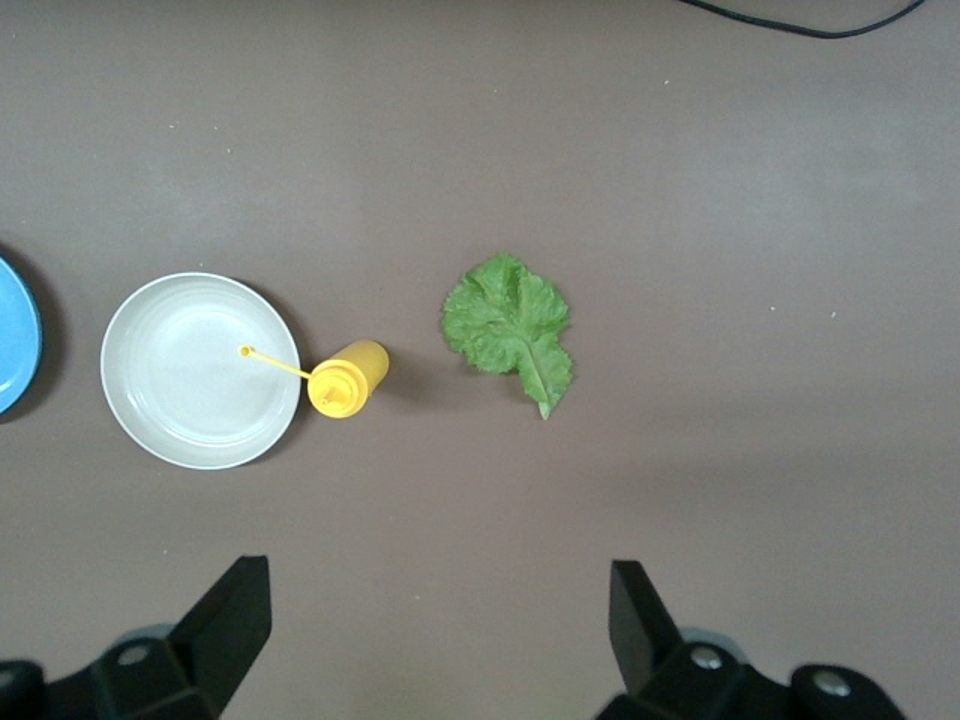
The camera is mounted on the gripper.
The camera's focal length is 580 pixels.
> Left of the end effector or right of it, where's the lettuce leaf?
right
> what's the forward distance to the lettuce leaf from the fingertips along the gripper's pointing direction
419 millimetres
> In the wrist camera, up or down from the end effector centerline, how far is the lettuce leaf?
up by 59 millimetres
